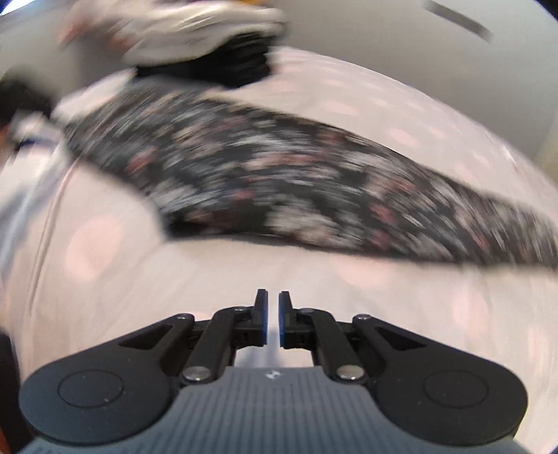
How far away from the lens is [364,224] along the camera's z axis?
0.248m

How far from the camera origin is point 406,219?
0.843 ft

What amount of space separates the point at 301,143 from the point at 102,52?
1.435 metres

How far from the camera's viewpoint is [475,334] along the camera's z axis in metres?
0.189

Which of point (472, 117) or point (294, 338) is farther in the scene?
point (472, 117)

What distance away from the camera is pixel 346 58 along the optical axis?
1.514m

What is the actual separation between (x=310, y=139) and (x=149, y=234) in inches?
9.16

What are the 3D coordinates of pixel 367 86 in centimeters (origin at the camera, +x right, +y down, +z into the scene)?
(27.6, -43.5, 64.7)

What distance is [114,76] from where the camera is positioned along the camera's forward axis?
0.566 meters

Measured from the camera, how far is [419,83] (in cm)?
134.2

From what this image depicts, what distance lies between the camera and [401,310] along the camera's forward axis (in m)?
0.204

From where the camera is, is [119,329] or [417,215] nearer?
[119,329]

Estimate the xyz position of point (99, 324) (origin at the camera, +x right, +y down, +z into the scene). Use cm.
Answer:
(-13.9, 7.2, 16.3)

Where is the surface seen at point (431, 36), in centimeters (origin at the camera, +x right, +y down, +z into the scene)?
(102.4, -127.5, 108.1)

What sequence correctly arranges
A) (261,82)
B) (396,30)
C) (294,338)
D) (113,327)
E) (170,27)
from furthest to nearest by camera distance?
(396,30) → (261,82) → (170,27) → (113,327) → (294,338)

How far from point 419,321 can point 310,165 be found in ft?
0.654

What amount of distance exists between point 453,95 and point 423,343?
74.90 inches

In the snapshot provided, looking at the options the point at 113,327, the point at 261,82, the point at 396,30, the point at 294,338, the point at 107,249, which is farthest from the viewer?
the point at 396,30

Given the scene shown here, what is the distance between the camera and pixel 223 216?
224 millimetres

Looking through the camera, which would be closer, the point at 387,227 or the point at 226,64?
the point at 387,227

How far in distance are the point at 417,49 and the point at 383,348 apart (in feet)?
6.284

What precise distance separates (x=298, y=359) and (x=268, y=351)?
2.2 cm

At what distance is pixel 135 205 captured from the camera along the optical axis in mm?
247
